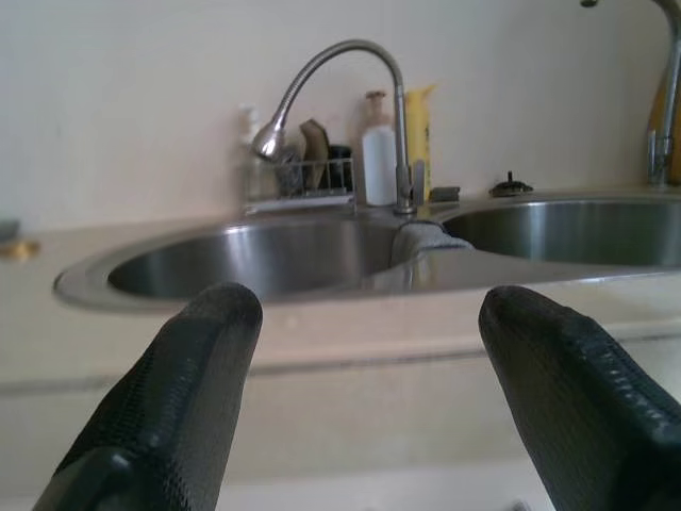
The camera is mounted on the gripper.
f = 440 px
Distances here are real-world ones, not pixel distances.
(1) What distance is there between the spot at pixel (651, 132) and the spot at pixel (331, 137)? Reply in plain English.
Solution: About 55.9 cm, straight-line.
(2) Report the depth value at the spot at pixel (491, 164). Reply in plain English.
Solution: I'd say 80.6 cm.
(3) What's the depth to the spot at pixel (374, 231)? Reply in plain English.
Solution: About 67.1 cm from the camera.
